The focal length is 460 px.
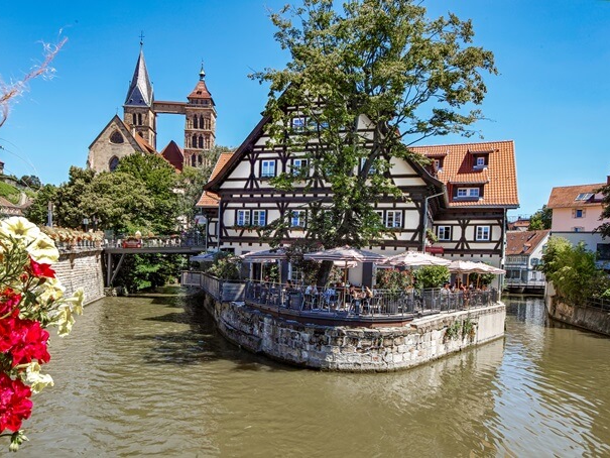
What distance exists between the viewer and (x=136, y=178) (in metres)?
51.0

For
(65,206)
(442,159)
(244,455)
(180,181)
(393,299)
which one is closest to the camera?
(244,455)

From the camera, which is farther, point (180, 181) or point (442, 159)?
point (180, 181)

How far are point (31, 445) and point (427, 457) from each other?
7964 mm

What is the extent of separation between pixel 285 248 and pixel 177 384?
8.48m

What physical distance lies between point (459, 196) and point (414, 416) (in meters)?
21.0

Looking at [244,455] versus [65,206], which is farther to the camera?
[65,206]

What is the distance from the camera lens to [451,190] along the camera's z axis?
1202 inches

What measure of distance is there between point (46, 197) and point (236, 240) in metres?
26.8

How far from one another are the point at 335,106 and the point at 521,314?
80.2 feet

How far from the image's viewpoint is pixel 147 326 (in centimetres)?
2193

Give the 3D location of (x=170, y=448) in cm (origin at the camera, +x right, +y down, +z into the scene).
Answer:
(-272, 445, 925)

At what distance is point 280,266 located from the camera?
917 inches

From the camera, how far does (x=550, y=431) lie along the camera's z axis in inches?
454

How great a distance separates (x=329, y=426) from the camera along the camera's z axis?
35.1 feet

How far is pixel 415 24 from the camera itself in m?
17.2

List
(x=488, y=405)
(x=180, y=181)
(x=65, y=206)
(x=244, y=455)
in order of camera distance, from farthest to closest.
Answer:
(x=180, y=181) > (x=65, y=206) > (x=488, y=405) > (x=244, y=455)

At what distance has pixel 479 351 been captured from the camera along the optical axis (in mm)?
19861

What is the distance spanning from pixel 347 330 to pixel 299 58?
10.4 meters

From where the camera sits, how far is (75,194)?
40420 millimetres

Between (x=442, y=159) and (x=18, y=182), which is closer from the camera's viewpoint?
(x=18, y=182)

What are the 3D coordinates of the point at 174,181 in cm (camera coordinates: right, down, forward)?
(-1522, -560, 5331)

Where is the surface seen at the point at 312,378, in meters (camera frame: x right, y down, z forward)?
(0.20, 4.56, 14.12)
